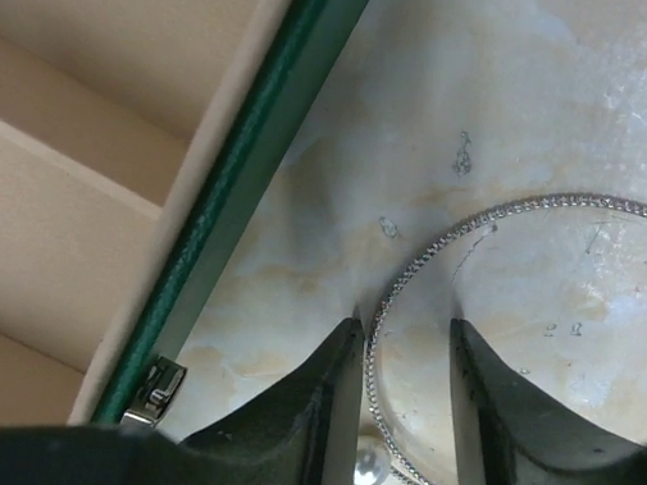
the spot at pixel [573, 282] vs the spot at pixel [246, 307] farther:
spot at pixel [246, 307]
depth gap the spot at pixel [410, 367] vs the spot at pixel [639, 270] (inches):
1
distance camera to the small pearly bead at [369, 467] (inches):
7
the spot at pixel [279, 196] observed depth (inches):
6
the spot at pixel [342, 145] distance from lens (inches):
5
